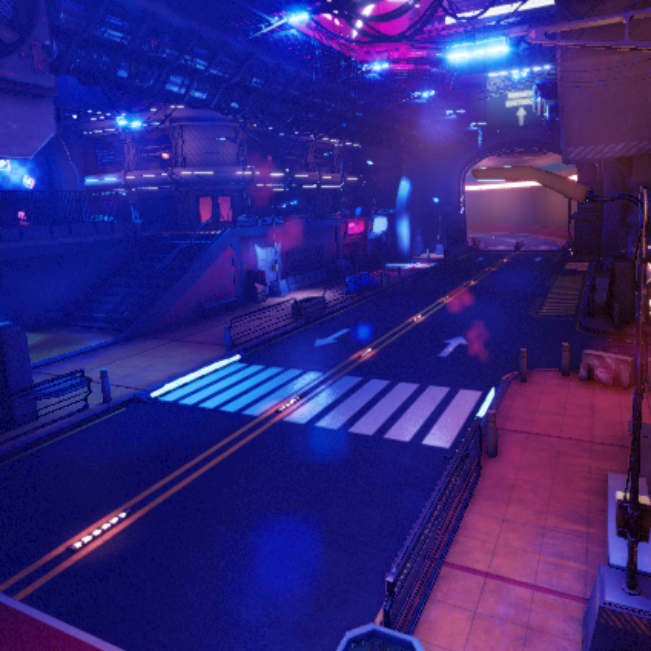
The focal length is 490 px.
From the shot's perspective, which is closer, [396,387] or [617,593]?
[617,593]

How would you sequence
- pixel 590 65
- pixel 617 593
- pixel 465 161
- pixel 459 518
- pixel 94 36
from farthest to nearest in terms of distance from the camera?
pixel 465 161 > pixel 590 65 > pixel 94 36 > pixel 459 518 > pixel 617 593

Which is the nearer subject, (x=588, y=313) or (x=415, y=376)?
(x=415, y=376)

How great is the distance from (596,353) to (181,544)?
12.3 metres

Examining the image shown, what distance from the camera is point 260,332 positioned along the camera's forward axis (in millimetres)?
23808

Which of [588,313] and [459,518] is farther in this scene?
[588,313]

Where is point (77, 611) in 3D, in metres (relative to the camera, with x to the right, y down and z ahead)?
(-3.67, 4.26, 8.55)

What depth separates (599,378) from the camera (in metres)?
14.4

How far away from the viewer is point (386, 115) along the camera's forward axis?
109 feet

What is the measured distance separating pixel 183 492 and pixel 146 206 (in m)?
34.0

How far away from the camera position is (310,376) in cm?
1786

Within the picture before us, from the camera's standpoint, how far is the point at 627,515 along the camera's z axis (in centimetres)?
581

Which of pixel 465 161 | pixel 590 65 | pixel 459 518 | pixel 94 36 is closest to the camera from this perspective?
pixel 459 518

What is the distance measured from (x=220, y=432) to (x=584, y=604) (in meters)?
9.67

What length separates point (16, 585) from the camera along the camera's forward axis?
9292 millimetres

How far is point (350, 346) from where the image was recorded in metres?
21.2

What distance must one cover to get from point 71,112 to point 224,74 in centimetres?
2659

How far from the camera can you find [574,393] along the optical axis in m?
14.0

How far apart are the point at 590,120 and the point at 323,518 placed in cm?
1861

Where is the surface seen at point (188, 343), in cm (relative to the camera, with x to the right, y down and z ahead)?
(-589, 62, 2284)

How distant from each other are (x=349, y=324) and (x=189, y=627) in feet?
58.2

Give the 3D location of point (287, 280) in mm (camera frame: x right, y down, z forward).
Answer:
(-2381, -3281, 34077)

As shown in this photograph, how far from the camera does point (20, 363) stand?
49.4 feet
